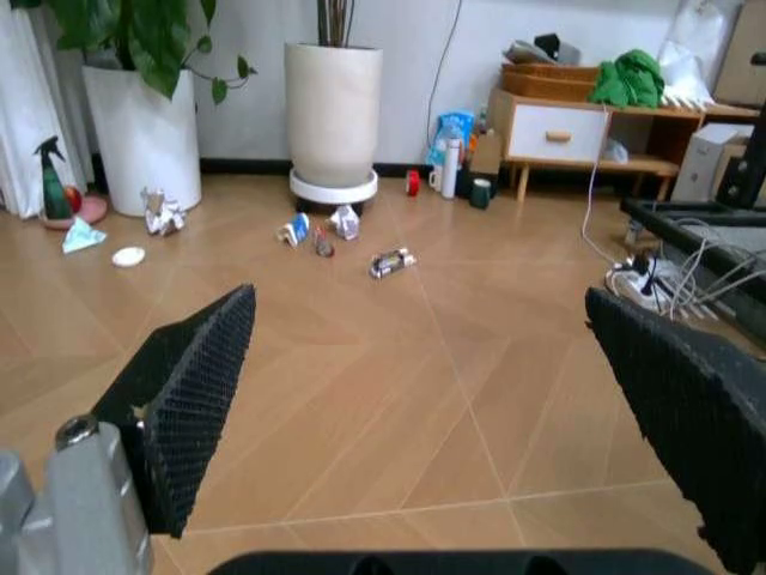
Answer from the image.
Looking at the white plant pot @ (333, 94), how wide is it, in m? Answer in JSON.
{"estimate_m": 0.355}
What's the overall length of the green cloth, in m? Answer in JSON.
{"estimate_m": 0.294}
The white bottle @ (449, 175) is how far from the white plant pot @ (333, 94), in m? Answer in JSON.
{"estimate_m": 0.692}
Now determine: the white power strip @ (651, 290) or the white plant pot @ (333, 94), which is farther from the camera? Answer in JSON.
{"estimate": "white plant pot"}
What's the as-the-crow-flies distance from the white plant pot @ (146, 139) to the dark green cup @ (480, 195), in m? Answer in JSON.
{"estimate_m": 1.383}
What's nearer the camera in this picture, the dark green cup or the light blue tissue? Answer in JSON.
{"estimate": "light blue tissue"}
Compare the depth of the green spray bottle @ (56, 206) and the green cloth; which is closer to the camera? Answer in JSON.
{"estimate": "green spray bottle"}
